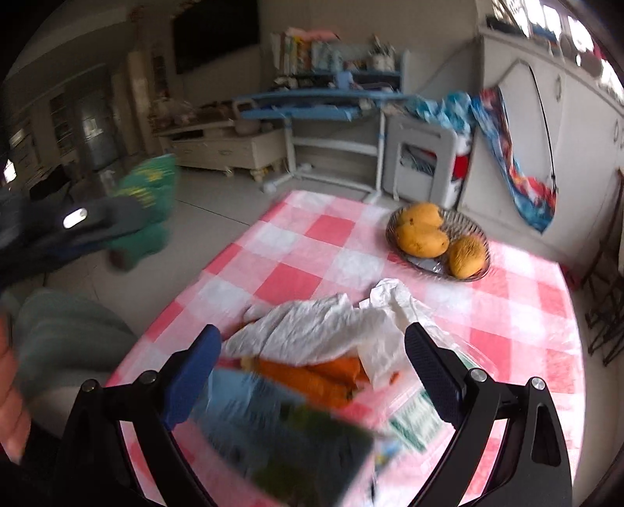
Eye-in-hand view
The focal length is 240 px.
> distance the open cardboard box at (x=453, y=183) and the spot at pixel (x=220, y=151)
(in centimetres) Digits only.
not in frame
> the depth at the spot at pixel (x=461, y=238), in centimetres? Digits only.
25.4
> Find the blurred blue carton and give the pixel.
(x=273, y=429)
